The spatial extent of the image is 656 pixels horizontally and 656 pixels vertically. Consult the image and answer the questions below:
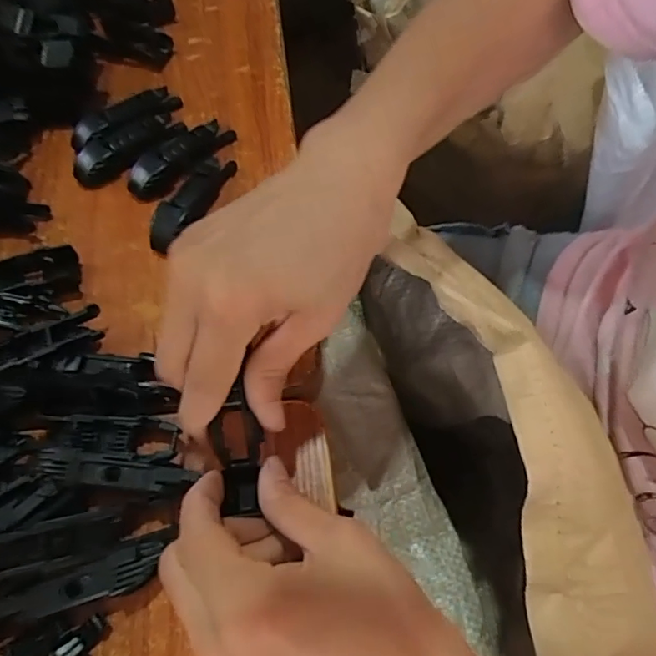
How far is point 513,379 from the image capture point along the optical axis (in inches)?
10.25

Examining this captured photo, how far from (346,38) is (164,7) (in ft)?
1.386

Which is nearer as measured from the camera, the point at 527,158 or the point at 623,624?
the point at 623,624

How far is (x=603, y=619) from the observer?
9.39 inches

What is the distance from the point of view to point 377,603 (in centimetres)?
16.8

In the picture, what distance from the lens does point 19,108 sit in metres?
0.320

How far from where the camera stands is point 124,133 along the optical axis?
12.71 inches

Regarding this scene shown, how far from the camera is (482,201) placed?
571 millimetres

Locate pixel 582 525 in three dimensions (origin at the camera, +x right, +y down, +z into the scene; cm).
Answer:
(11.8, 9.2, 24.6)

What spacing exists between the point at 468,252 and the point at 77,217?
0.963 feet

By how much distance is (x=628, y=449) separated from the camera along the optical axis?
0.294 meters

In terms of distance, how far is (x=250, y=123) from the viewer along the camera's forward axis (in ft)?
1.132

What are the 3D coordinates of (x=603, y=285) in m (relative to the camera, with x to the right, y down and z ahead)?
(0.190, -0.029, 0.364)

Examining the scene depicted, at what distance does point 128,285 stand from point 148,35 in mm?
199

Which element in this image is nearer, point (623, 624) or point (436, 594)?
point (623, 624)

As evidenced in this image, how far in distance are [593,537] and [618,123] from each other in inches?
13.46

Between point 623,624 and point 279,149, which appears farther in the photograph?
point 279,149

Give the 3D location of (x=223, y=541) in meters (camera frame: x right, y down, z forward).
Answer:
(-0.036, 0.073, 0.180)

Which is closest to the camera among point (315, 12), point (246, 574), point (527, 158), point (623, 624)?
point (246, 574)

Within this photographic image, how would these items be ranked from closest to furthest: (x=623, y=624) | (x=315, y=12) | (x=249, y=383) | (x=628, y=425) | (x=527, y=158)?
(x=249, y=383)
(x=623, y=624)
(x=628, y=425)
(x=527, y=158)
(x=315, y=12)

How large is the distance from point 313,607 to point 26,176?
30.0cm

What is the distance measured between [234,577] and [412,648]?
0.193 ft

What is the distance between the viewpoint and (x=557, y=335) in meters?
0.372
